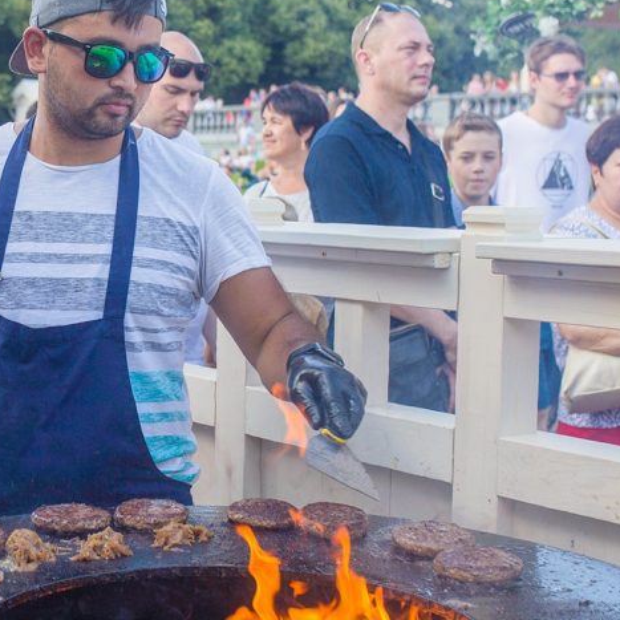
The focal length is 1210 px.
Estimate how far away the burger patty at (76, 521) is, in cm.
234.6
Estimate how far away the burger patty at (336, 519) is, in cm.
235.4
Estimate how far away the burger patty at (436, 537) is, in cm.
224.6
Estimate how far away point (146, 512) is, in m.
2.387
